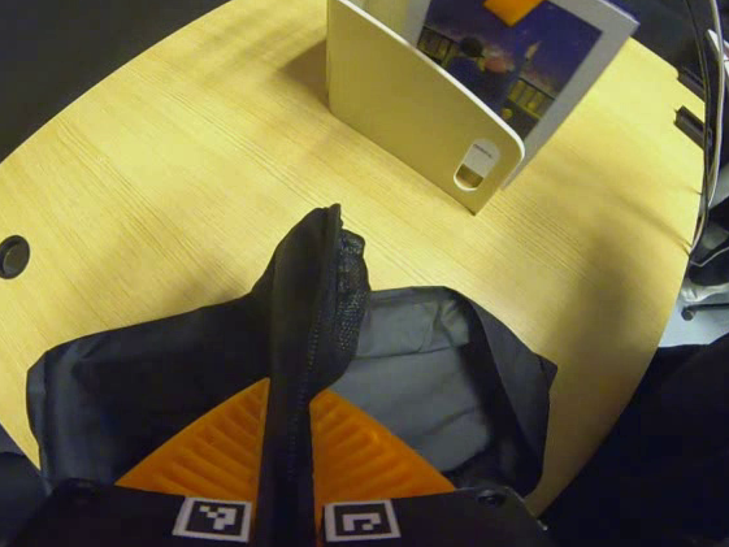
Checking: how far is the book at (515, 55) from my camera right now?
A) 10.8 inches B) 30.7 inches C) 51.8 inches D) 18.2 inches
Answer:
A) 10.8 inches
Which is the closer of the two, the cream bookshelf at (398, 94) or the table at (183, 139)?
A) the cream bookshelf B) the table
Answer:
A) the cream bookshelf
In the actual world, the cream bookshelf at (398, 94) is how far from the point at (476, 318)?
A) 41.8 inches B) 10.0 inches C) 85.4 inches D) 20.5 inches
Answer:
B) 10.0 inches
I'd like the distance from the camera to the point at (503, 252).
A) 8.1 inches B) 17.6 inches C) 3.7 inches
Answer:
B) 17.6 inches
